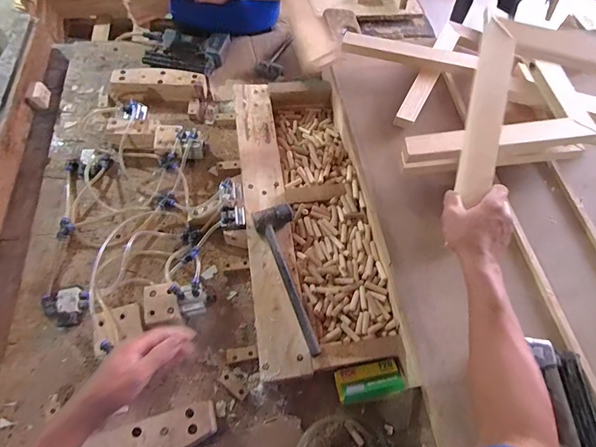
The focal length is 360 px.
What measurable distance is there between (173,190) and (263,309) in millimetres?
396

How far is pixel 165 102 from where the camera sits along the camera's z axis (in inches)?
42.56

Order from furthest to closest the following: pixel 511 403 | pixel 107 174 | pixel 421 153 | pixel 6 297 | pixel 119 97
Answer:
pixel 119 97, pixel 107 174, pixel 6 297, pixel 421 153, pixel 511 403

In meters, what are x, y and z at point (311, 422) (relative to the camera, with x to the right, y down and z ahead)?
(0.028, 0.375, 0.687)

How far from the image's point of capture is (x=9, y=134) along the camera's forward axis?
2.994 feet

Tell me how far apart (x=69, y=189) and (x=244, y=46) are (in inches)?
27.39

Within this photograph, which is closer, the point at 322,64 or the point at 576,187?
the point at 322,64

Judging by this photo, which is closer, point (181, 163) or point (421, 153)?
point (421, 153)

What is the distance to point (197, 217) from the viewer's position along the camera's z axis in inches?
34.05

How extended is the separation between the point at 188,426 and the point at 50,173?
706 mm

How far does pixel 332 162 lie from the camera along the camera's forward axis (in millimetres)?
929

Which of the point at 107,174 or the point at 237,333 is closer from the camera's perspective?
the point at 237,333

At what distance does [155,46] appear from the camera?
3.812ft

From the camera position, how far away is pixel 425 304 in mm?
714

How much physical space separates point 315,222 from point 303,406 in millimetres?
386

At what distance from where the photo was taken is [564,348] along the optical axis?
636 mm

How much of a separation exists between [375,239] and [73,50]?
3.511 feet

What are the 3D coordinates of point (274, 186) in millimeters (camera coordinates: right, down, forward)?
(-56, -89, 892)

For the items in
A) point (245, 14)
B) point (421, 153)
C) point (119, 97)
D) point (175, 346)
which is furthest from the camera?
point (245, 14)

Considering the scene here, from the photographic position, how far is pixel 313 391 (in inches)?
28.71

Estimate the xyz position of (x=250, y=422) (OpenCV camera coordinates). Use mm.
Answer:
(-88, 373, 691)

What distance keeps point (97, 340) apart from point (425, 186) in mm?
727

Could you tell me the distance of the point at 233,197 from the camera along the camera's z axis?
856 mm
